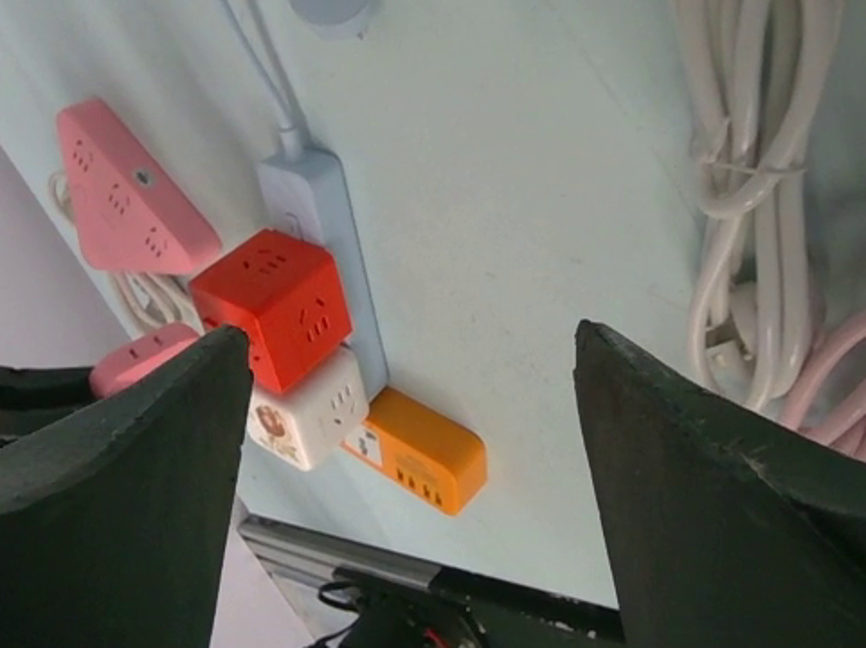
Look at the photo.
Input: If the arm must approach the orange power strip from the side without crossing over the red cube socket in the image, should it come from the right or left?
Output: right
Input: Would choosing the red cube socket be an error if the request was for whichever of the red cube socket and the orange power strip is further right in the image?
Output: yes
